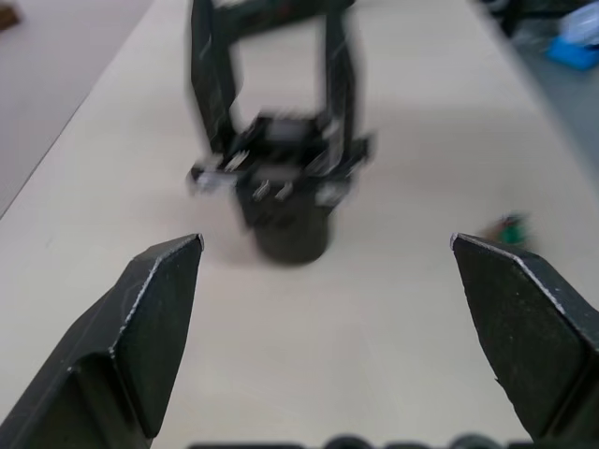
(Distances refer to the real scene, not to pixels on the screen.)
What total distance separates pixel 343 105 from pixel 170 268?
0.299ft

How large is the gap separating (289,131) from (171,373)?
107 mm

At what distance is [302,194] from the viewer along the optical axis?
0.152 m

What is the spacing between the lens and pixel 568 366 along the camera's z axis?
0.061 meters

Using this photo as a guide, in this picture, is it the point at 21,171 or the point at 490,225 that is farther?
the point at 21,171

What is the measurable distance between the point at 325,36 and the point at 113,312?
0.376ft

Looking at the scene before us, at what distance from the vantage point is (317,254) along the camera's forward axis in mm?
198

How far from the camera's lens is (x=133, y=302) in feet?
0.209

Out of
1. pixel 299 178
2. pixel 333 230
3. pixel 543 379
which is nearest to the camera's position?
pixel 543 379

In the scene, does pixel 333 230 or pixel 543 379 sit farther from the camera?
pixel 333 230

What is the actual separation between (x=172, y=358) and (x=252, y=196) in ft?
0.283

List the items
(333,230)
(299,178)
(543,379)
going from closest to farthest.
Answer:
(543,379) → (299,178) → (333,230)

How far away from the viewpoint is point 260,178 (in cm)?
14.9

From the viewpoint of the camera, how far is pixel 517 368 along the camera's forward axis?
2.90 inches

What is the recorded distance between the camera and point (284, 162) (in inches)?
6.04

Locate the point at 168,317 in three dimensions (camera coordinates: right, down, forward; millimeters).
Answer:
(-27, 18, 75)

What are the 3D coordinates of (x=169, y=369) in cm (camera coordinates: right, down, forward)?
(-2.7, 2.9, 7.6)

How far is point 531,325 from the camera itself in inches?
2.73

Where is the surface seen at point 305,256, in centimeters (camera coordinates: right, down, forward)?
(0.3, 1.6, 19.4)

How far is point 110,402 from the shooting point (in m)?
0.060

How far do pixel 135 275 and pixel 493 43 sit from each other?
0.366 m

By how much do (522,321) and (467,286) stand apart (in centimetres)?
2.4

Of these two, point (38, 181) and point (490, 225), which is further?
point (38, 181)
